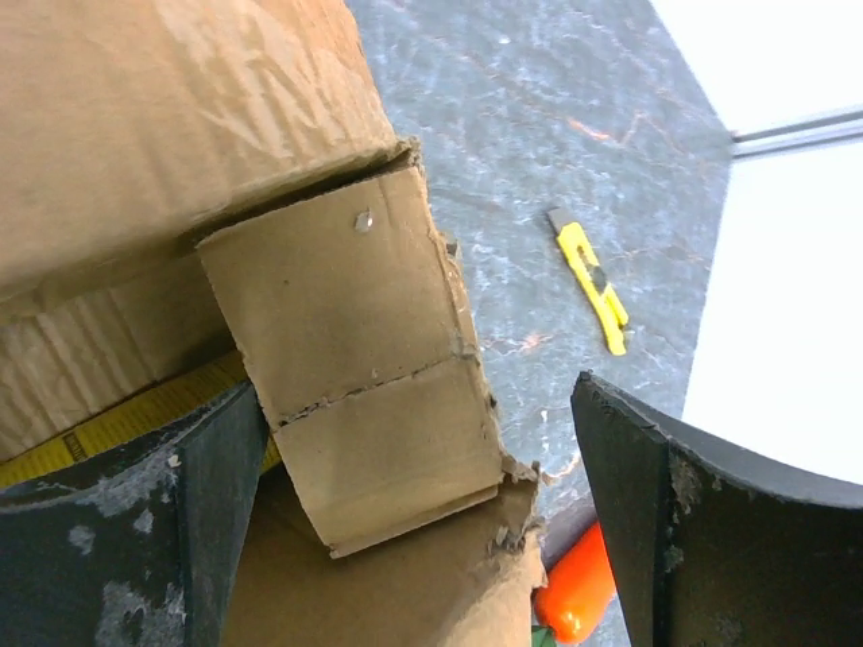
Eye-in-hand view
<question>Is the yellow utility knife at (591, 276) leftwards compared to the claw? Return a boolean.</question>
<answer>false</answer>
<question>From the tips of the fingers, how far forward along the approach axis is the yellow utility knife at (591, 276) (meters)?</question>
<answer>0.199m</answer>
